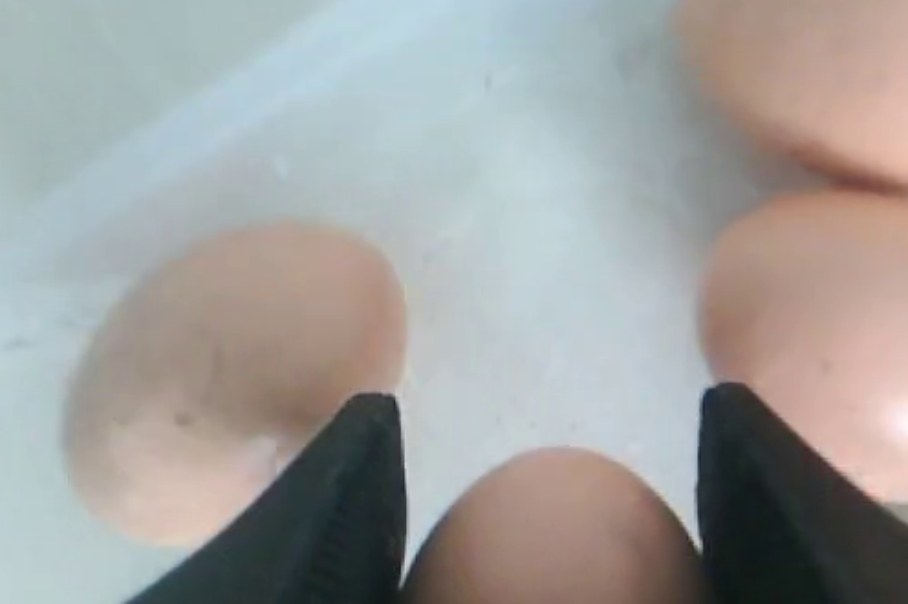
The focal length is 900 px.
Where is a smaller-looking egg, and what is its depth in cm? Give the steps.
Position in the image: (562, 571)
Edges: (414, 564), (700, 564)
Size in the image = 700 - 414 = 286 px
True size ~ 2.4 cm
Distance from the camera = focal length * true size / size in the image = 900 * 2.4 / 286 = 7.6 cm
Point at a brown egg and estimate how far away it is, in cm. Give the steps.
Position in the image: (237, 350)
Edges: (77, 491), (370, 247)
Size in the image = sqrt((370 - 77)**2 + (491 - 247)**2) = 381 px
True size ~ 5.4 cm
Distance from the camera = focal length * true size / size in the image = 900 * 5.4 / 381 = 12.8 cm
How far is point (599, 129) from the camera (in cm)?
16.6
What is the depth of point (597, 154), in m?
0.166
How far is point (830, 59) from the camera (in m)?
0.120
